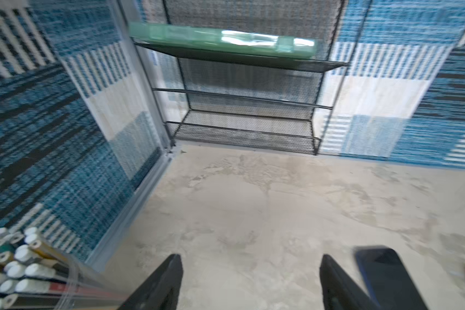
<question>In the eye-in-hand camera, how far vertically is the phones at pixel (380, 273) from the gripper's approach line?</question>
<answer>18.3 centimetres down.</answer>
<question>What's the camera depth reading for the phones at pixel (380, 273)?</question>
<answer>~27.9 centimetres.</answer>
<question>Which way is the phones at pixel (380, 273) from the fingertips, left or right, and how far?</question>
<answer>19.4 centimetres to the right.</answer>
